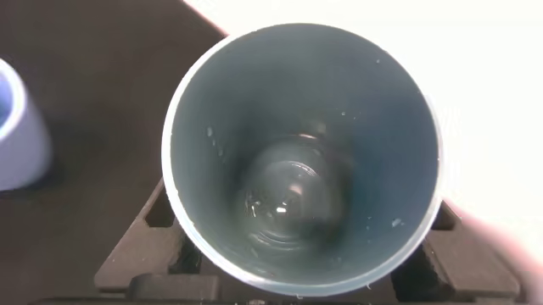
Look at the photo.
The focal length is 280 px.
Q: Work out how far the point at 154,99 is from the camera's viewpoint.
A: Looks like 300mm.
Q: If I'm looking through this camera, how far away is the point at 38,104?
A: 253mm or so.
Q: What depth would a depth sensor at the camera report for the point at 41,144?
A: I'd say 197mm.
